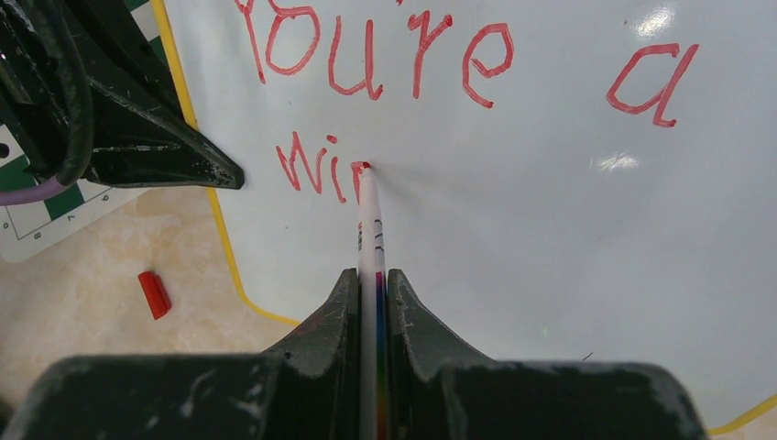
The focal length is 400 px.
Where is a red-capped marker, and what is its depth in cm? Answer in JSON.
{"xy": [158, 298], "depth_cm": 34.0}
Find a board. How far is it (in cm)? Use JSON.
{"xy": [38, 224], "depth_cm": 36.7}
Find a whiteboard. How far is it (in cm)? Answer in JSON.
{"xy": [573, 159], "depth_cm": 16.5}
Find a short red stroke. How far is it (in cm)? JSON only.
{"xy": [416, 22], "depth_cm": 14.7}
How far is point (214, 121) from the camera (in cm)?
20.2
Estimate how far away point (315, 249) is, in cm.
24.7
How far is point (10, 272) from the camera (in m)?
0.365
